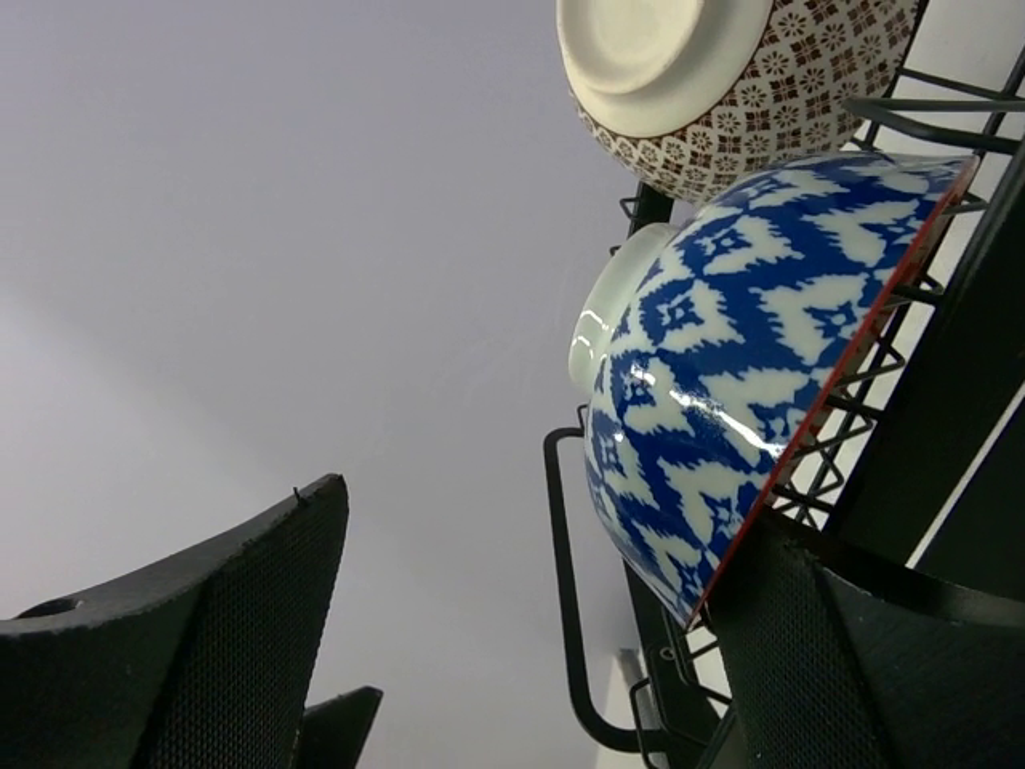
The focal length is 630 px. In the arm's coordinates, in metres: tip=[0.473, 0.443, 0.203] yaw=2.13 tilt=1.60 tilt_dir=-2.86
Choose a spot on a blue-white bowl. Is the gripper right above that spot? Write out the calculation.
Blue-white bowl: at (755, 369)
Where the gripper would land: (996, 513)
Error right in the picture ≈ 0.051 m, after correcting for the viewing angle (in raw pixels, the point is left of the landing spot)
Error up in the picture ≈ -0.031 m, after correcting for the viewing angle (in raw pixels, the point is above the landing spot)
Picture right, in the arm's axes = (cos(yaw), sin(yaw)) = (cos(2.13), sin(2.13)) = (-0.531, 0.848)
Picture up, in the arm's axes = (-sin(yaw), cos(yaw)) = (-0.848, -0.531)
Move = error right * picture right + error up * picture up = 0.051 * (-0.531, 0.848) + (-0.031) * (-0.848, -0.531) = (-0.001, 0.060) m
New position = tip + move = (0.473, 0.443) + (-0.001, 0.060) = (0.472, 0.503) m
Distance to move = sqrt((-0.001)^2 + 0.060^2) = 0.060 m
Lined up (within 0.02 m)? 0.060 >= 0.02, so no
